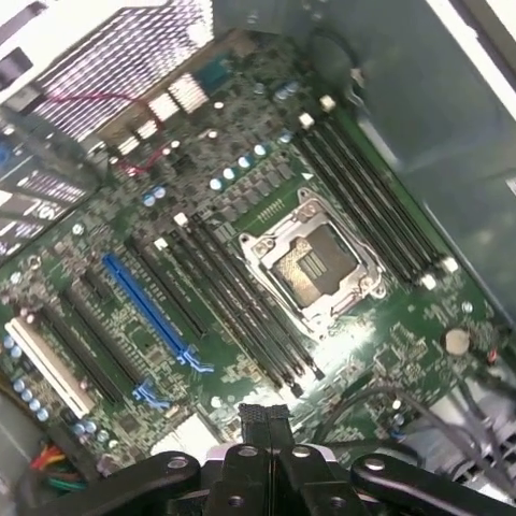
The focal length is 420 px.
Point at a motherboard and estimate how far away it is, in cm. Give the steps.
Pixel: (253, 263)
Edges: (50, 428), (390, 173)
Span in pixels = √((390 − 50)² + (428 − 173)²) = 425 px
Real span ≈ 31.9 cm
Depth = focal length × real span ÷ span in pixels = 420 × 31.9 ÷ 425 = 31.5 cm
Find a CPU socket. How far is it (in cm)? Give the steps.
Pixel: (315, 266)
Edges: (276, 298), (350, 230)
Span in pixels = √((350 − 276)² + (298 − 230)²) = 100 px
Real span ≈ 7.5 cm
Depth = focal length × real span ÷ span in pixels = 420 × 7.5 ÷ 100 = 31.5 cm
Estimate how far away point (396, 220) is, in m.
0.317
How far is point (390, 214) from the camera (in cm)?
31.7
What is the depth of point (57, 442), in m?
0.293
